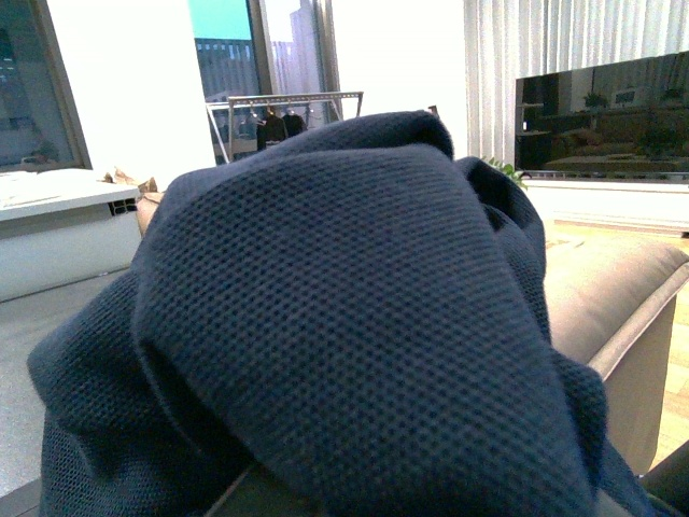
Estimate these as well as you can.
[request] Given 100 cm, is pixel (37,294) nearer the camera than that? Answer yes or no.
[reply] Yes
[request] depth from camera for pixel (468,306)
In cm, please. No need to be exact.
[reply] 6 cm
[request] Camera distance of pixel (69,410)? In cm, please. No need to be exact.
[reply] 7 cm
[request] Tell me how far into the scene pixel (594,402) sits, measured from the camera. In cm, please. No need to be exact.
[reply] 6 cm
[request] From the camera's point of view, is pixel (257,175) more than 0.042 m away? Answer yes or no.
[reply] Yes
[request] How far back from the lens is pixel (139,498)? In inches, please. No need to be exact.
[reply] 3 in
